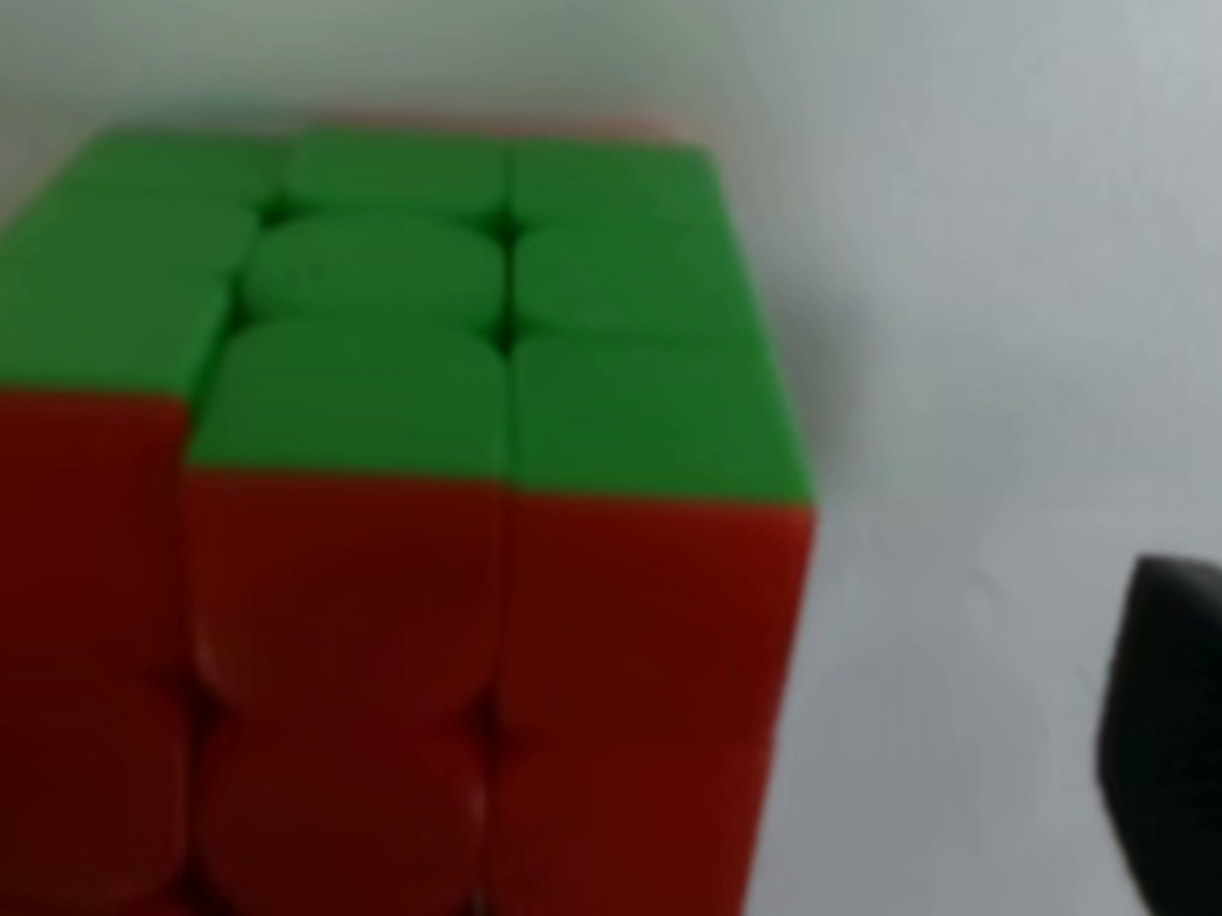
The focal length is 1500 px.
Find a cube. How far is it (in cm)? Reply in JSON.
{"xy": [402, 268], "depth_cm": 11.3}
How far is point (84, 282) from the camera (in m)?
0.10
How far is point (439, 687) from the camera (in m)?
0.10
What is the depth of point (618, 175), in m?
0.14
